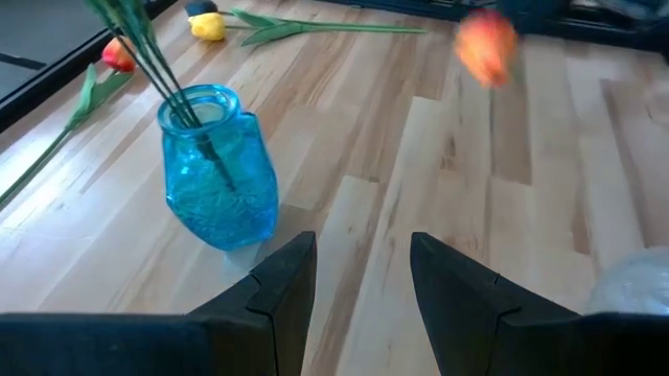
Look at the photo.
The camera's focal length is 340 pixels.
<question>What's the distance to the blue vase at (x=218, y=171) from the camera position, in millimeters? Roughly is fine.</question>
<answer>around 210 millimetres</answer>
<question>Left or right of the gripper: the blue vase at (x=218, y=171)?</question>
<answer>left</answer>
